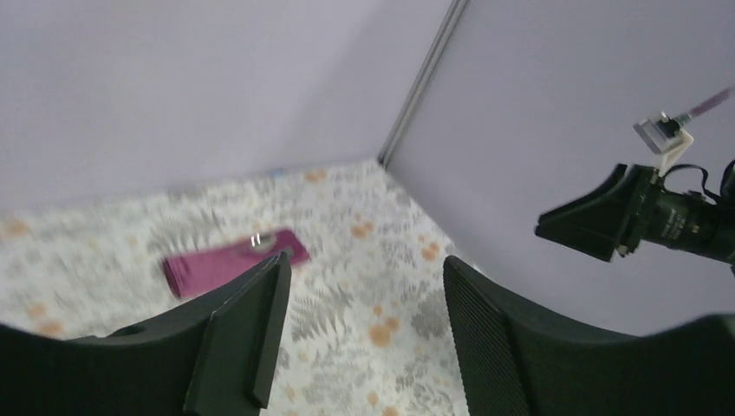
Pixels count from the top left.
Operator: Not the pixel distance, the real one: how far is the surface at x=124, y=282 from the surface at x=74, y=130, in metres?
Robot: Around 0.250 metres.
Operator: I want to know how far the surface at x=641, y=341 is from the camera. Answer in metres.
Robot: Around 0.043 metres.
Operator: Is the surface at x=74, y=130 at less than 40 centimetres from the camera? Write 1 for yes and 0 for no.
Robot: 0
